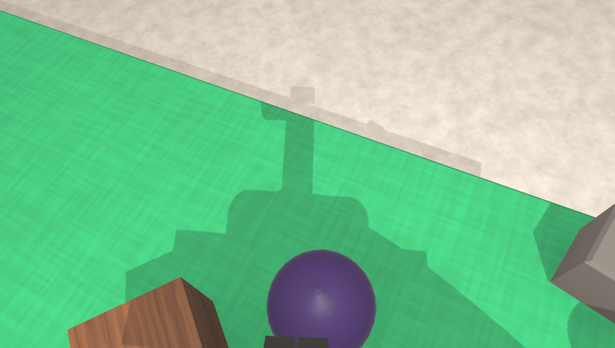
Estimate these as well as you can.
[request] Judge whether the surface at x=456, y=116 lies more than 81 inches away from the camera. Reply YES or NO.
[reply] NO
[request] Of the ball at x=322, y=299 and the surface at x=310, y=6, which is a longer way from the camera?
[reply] The surface at x=310, y=6
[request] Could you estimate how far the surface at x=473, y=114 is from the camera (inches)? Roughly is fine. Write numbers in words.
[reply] Fifty inches
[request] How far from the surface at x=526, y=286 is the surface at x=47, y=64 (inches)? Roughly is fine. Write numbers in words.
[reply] Twelve inches
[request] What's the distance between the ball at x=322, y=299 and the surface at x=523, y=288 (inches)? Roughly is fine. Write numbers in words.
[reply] Four inches
